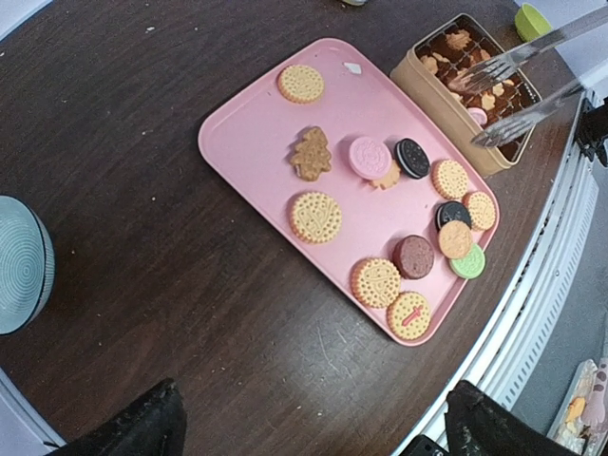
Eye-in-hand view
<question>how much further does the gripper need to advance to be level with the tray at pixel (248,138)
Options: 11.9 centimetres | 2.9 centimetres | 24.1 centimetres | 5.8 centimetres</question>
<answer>24.1 centimetres</answer>
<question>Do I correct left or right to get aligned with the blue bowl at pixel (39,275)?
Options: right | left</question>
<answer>left</answer>
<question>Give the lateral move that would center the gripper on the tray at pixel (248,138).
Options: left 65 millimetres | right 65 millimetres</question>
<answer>left 65 millimetres</answer>
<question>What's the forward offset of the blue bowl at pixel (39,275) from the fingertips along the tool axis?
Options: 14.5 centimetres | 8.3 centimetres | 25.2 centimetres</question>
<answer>8.3 centimetres</answer>
